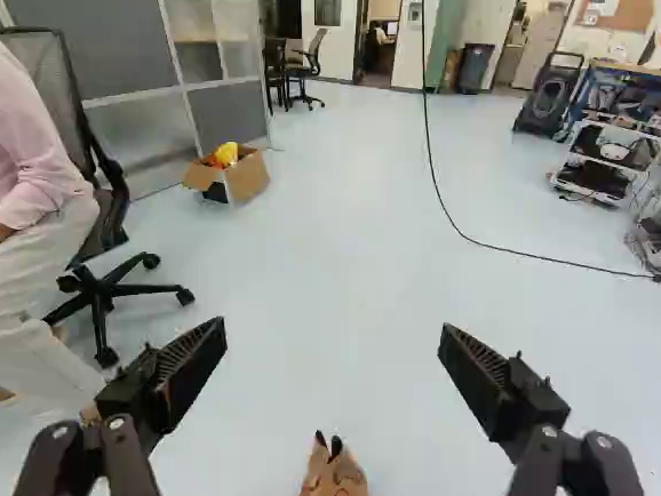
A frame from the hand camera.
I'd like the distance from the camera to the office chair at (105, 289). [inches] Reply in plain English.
From the viewpoint of this photo, the office chair at (105, 289) is 45 inches away.
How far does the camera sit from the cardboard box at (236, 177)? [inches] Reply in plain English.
In this image, the depth of the cardboard box at (236, 177) is roughly 78 inches.
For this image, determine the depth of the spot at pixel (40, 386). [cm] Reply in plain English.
Seen from the camera, the spot at pixel (40, 386) lies at a depth of 64 centimeters.
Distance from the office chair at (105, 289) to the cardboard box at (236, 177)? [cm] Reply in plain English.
The straight-line distance between the cardboard box at (236, 177) and the office chair at (105, 289) is 112 centimeters.
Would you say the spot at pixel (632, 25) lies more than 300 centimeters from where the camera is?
Yes.
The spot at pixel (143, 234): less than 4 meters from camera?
Yes.
